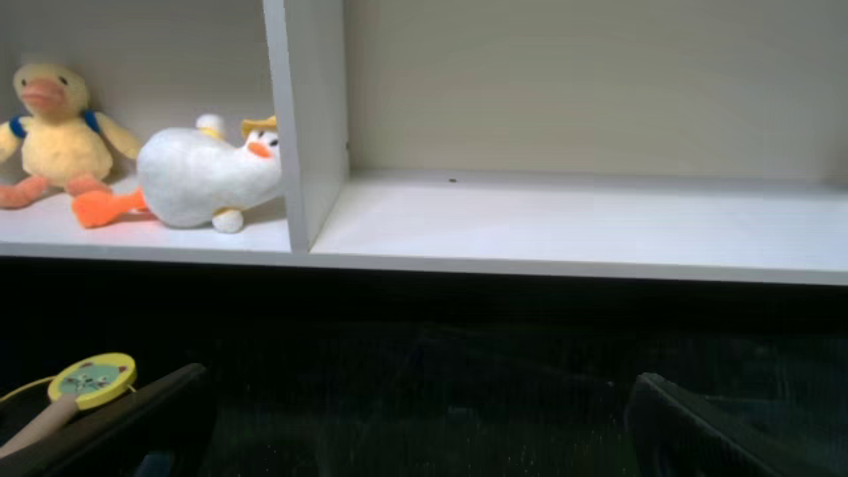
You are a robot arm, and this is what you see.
Input: Is the yellow duck at (66,154) rightward of where the gripper currently is? (yes/no)
Output: no
Input: From the fingertips, how far forward (along the gripper axis) is the yellow duck at (66,154)?
Output: 28.8 cm
